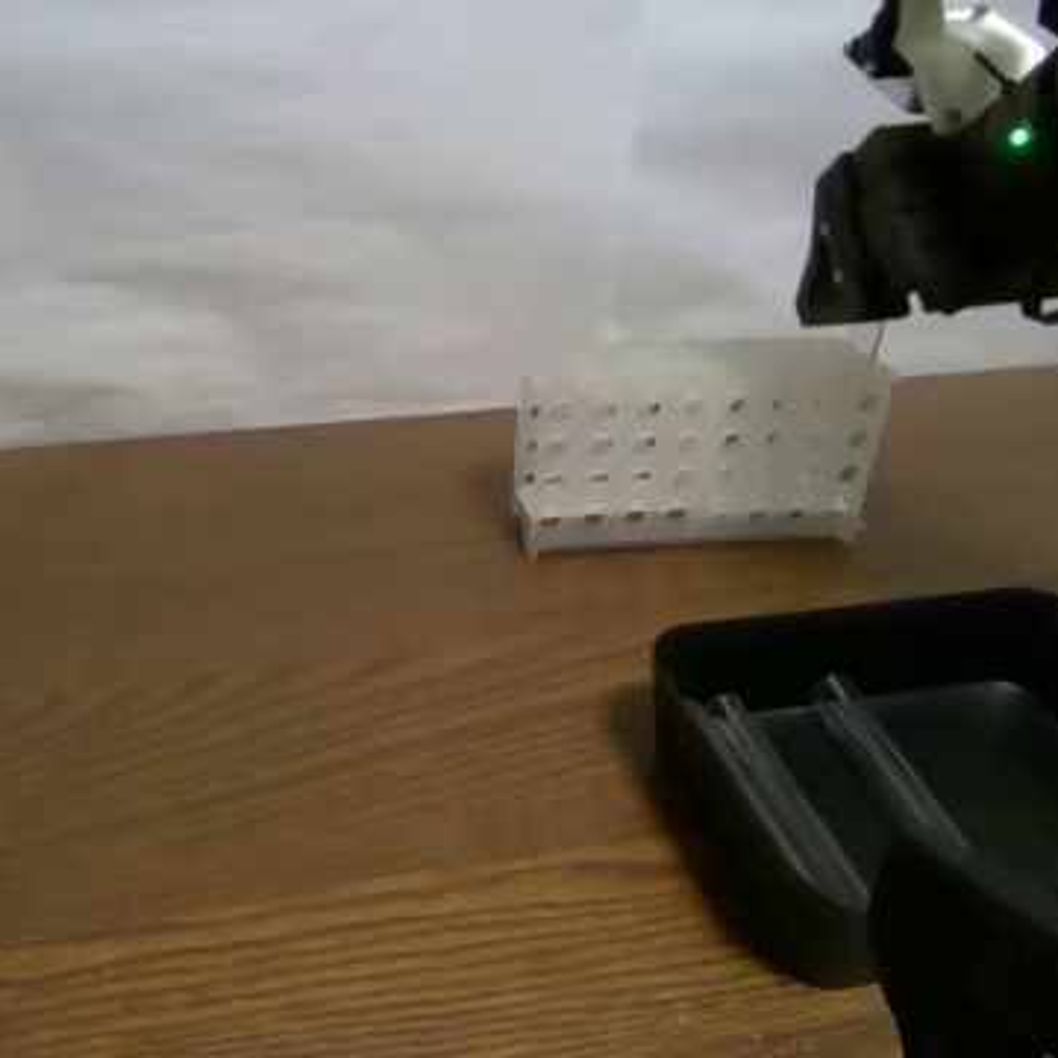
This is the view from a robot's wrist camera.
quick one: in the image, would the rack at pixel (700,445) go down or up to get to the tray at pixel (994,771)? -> down
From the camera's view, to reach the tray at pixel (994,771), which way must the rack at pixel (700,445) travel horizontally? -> right
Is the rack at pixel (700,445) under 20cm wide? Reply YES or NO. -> YES
